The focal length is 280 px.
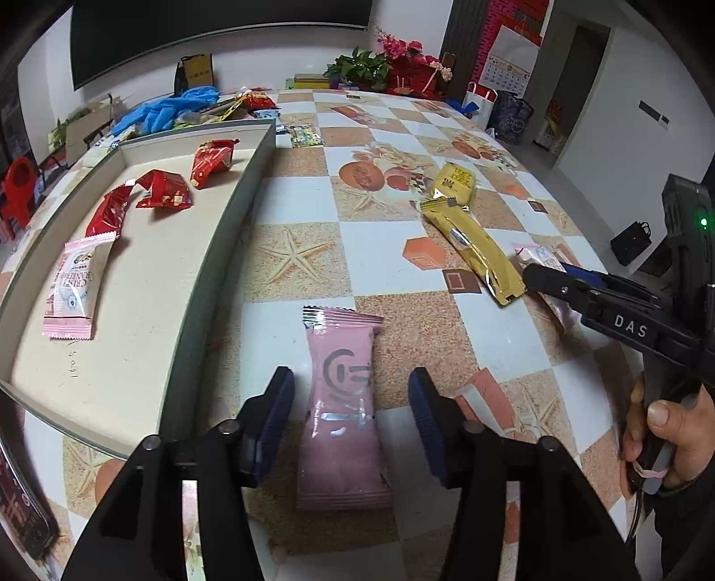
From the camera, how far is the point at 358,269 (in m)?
0.168

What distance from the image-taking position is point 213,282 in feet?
0.416

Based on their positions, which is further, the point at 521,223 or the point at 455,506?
the point at 521,223

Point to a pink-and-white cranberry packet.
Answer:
(74, 288)

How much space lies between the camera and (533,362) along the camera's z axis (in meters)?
0.146

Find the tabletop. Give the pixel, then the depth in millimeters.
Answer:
[393,250], 181 millimeters

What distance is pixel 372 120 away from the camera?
32.6 centimetres

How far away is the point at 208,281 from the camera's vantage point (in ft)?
0.394

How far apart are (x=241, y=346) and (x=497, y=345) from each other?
14.6cm

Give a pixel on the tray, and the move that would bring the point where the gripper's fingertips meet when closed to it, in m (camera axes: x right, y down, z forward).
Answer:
(210, 273), offset (-0.069, -0.050, -0.009)

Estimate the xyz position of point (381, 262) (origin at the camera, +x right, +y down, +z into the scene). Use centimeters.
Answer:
(1.9, -2.7, 17.3)

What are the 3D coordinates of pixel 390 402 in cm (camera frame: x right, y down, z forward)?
(1.9, 4.7, 12.5)

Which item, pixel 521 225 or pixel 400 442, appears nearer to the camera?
pixel 400 442

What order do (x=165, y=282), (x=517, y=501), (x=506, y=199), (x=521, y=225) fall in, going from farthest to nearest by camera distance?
1. (x=506, y=199)
2. (x=521, y=225)
3. (x=165, y=282)
4. (x=517, y=501)

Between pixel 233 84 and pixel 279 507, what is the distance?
1.781m

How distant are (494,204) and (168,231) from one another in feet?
0.967

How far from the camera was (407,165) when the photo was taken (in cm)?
25.5

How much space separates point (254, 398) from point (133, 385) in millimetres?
78

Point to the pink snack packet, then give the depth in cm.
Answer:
[344,402], 11.5 cm

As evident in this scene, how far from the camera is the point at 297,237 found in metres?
0.177

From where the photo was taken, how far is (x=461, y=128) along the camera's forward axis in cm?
37.5
